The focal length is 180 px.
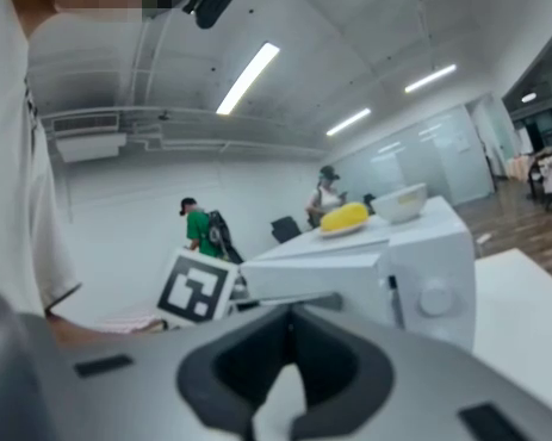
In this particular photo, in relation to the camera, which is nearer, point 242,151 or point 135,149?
point 135,149

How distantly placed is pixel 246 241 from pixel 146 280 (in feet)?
6.217

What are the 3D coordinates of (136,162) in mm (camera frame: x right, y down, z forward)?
(-2431, -988, 2648)

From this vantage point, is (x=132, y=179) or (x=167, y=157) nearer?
(x=132, y=179)

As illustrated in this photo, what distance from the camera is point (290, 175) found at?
15.654ft

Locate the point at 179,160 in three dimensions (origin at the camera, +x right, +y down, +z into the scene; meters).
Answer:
(-1.837, -1.130, 3.125)

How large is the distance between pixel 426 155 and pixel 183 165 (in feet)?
18.382

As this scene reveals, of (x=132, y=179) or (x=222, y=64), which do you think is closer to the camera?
(x=222, y=64)

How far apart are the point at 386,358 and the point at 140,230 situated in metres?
3.303

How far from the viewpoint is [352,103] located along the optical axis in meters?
4.272

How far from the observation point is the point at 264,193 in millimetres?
4106

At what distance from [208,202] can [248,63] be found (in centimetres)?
238.2

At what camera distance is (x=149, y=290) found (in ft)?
7.818

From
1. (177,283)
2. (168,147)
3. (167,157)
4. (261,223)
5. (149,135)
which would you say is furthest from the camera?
(261,223)

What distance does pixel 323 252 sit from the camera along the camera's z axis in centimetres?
30.4

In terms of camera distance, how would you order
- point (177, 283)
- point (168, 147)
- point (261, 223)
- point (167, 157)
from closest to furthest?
point (177, 283) < point (168, 147) < point (167, 157) < point (261, 223)

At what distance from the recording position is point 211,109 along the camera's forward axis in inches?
125.81

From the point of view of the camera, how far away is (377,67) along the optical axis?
299.0 cm

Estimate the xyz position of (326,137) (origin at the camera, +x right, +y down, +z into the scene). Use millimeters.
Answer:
(1653, -2789, 5563)

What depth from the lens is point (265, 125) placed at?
14.025 ft

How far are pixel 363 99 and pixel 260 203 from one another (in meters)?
4.044

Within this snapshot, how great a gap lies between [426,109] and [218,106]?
191.56 inches

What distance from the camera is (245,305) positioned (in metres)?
0.140
